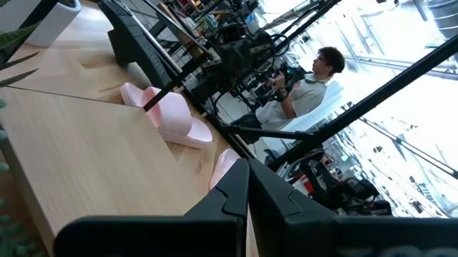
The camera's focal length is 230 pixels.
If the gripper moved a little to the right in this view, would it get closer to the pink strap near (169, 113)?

no

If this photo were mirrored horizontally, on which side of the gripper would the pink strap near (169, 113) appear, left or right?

right

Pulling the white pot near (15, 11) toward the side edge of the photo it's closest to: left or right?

left

